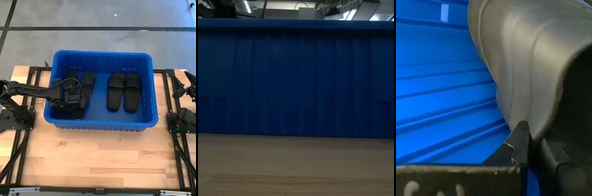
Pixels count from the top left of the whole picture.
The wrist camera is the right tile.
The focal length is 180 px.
pixel column 517, row 158 distance from viewpoint = 6.1 cm
camera range to pixel column 539, row 167 = 7.9 cm
nearer item, pixel column 518, row 140 vs pixel column 557, row 183 = Pixel column 557, row 183
distance between pixel column 509, row 159 and pixel column 539, row 167 = 2.7 cm
farthest of pixel column 543, row 129 and pixel column 509, row 159 = Pixel column 543, row 129
estimated 3D distance, pixel column 517, row 158 to pixel column 543, row 129 = 3.1 cm
